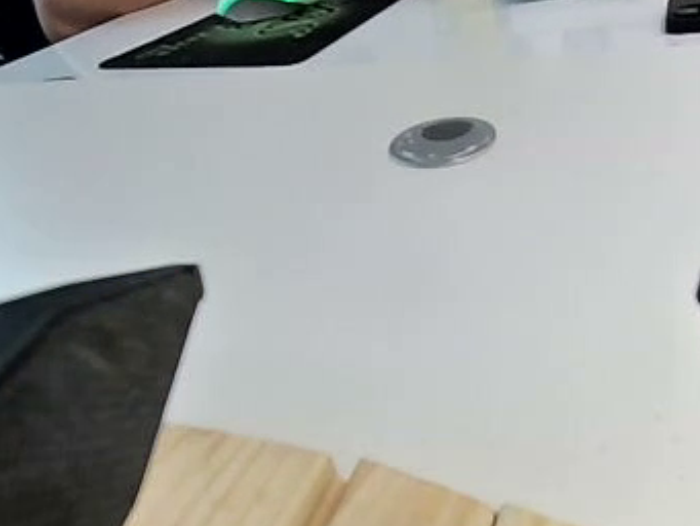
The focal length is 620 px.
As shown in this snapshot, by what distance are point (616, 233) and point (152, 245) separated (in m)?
0.209

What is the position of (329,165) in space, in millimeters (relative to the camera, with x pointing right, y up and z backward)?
(-10, 53, -341)

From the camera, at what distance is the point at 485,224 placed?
0.836 ft

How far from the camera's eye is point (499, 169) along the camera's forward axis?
292 mm

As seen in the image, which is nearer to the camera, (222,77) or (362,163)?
(362,163)

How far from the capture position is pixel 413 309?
21.9 cm

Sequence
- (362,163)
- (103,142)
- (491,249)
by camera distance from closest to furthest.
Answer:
(491,249) < (362,163) < (103,142)

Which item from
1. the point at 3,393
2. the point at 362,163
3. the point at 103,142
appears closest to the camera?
the point at 3,393

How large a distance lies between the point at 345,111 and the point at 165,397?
337 millimetres

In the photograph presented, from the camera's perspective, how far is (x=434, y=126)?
0.346 metres

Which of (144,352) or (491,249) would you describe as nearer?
(144,352)

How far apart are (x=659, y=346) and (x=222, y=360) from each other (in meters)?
0.144

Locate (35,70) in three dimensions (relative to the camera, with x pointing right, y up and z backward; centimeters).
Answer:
(-31.9, 19.8, -69.3)

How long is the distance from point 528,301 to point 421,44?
1.153 ft

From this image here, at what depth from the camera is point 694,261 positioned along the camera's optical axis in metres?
0.203

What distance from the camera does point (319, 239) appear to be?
277 mm

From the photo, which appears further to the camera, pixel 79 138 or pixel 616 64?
pixel 79 138

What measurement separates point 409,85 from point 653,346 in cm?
28.9

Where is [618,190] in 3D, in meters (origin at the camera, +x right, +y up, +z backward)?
(0.114, 0.031, -0.252)

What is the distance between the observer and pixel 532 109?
0.343m

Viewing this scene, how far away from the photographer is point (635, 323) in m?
0.186

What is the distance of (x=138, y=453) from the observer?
8.3 centimetres

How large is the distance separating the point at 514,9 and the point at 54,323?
0.555 m
